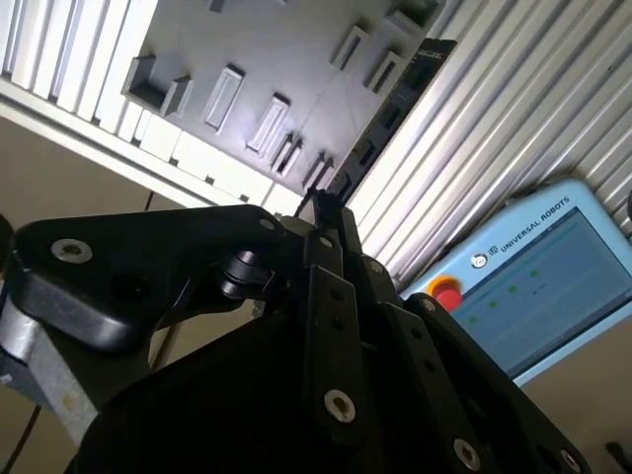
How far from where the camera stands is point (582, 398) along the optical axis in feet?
5.725

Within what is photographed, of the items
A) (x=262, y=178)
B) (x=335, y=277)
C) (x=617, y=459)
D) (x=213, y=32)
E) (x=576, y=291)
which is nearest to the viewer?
(x=335, y=277)

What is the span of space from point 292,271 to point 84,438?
0.213ft

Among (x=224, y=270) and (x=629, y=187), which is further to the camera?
(x=629, y=187)

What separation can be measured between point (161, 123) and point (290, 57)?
5.47 inches

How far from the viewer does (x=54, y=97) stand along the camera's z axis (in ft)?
1.188

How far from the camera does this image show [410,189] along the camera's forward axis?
0.410 meters

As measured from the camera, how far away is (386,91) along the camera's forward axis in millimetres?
342

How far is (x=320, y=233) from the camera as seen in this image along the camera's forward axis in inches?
4.87

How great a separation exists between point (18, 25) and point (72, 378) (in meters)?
0.403

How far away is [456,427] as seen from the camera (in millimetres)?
67

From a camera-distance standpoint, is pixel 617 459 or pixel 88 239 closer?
pixel 88 239

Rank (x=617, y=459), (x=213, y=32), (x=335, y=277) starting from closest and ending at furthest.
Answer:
1. (x=335, y=277)
2. (x=213, y=32)
3. (x=617, y=459)

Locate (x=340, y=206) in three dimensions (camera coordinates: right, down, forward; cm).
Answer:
(1.0, -1.2, 15.4)

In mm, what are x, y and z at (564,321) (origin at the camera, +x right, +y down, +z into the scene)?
(293, 100, 455)

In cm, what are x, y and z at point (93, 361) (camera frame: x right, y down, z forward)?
(-3.7, 2.1, 6.5)

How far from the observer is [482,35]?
1.125 ft

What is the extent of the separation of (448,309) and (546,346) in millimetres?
165

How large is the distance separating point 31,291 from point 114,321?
15 millimetres

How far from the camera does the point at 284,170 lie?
0.369 metres

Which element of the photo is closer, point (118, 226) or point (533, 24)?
point (118, 226)

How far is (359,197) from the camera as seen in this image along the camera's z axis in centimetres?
41.5

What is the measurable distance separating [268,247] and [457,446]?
63mm
